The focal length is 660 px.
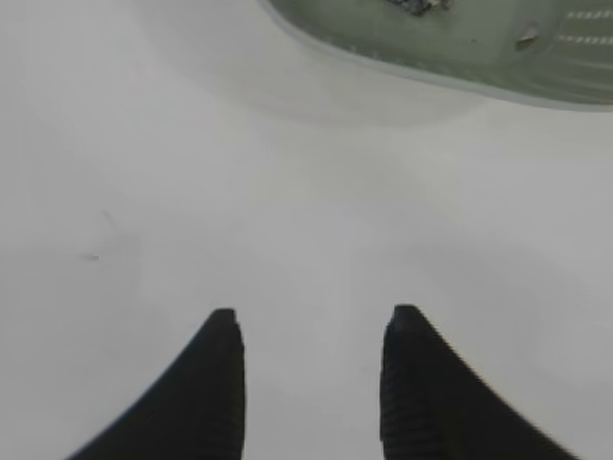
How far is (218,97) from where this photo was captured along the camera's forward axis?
0.276 meters

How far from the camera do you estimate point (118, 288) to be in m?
0.289

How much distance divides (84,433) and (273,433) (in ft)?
0.270

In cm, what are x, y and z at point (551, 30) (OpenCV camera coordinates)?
(10.3, -8.4, 27.4)

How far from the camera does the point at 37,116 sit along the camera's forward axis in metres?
0.273

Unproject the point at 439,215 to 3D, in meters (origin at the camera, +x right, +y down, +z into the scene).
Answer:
(0.059, -0.007, 0.292)

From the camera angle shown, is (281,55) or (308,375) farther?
(308,375)

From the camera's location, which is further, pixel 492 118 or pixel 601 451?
pixel 601 451

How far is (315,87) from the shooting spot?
0.278 meters

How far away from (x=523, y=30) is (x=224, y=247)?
6.22 inches

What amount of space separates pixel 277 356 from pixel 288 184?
7.7 centimetres

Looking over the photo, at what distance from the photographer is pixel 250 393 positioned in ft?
0.988

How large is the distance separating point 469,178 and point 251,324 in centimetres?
11.5

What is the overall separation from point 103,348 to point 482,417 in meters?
0.239

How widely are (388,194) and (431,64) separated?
2.32 inches

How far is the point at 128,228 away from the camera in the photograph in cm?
28.4

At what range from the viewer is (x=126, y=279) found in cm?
28.8

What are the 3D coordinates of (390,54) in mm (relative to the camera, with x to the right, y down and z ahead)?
(35, -74, 274)

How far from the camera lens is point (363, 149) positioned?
285 mm

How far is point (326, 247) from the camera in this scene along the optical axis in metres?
0.291

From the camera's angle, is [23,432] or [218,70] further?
[23,432]
